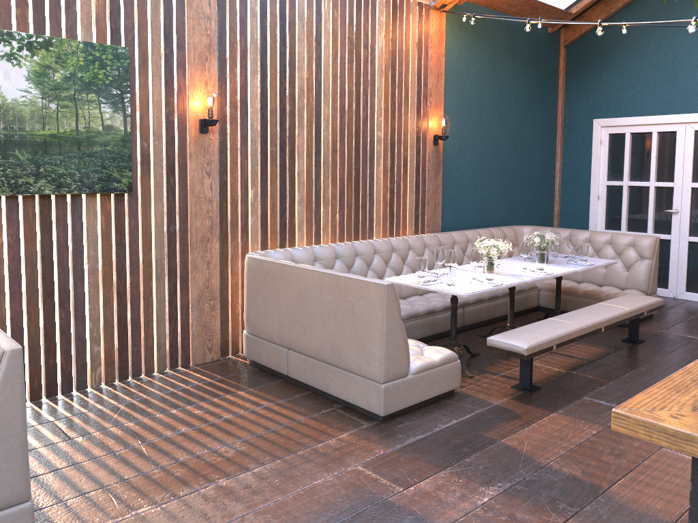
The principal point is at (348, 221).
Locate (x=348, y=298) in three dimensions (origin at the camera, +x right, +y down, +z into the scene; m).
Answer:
(0.00, 0.49, 3.78)

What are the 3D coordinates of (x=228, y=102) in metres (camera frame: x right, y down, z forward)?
(-0.95, -0.93, 4.75)

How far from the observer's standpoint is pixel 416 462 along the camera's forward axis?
3.15 m

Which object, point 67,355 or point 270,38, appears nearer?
point 67,355

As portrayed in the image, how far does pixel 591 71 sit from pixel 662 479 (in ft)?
20.0

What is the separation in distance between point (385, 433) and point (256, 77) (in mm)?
2938

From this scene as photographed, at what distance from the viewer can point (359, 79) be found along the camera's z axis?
5.65 m

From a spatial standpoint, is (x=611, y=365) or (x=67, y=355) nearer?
(x=67, y=355)

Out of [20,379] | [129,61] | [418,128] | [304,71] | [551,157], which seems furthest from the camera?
[551,157]

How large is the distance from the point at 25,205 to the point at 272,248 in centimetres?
194

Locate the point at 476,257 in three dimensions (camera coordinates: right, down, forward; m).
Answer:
(0.99, 0.28, 4.68)

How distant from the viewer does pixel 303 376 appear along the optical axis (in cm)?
416

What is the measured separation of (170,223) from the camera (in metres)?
4.48

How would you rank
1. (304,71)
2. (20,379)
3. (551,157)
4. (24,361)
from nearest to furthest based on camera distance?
(20,379) < (24,361) < (304,71) < (551,157)

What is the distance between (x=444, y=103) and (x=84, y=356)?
14.3 feet

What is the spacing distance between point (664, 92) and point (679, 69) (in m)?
0.30

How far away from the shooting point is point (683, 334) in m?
5.70

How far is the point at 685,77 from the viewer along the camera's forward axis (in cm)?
707

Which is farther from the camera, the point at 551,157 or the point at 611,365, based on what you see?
the point at 551,157

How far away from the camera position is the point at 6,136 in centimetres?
365

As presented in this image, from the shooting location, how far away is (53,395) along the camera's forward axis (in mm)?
4002

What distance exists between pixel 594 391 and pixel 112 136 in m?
3.75

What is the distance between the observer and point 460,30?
6.68 meters
